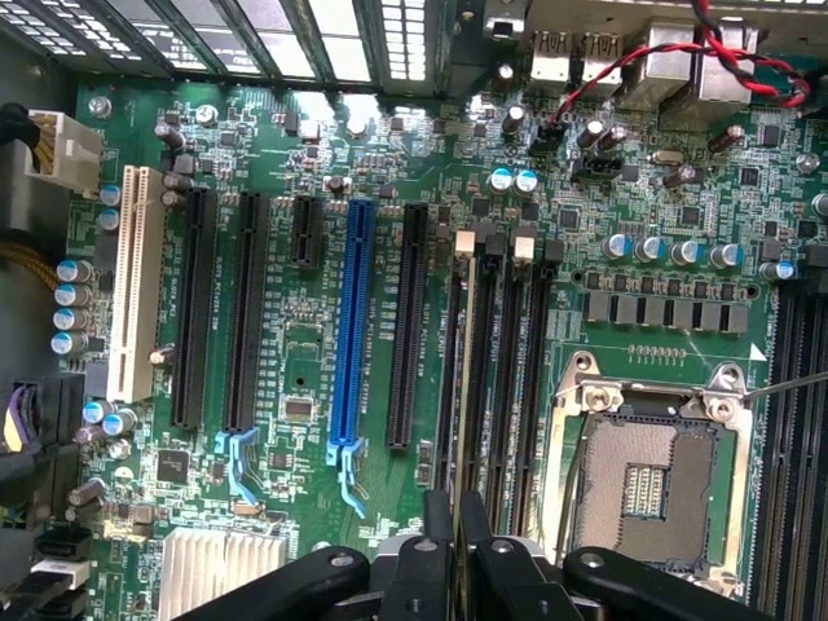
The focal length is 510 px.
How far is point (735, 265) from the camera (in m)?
0.192
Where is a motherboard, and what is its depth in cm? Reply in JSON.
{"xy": [360, 303], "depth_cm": 18.8}
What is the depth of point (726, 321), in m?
0.187
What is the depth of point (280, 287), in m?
0.196
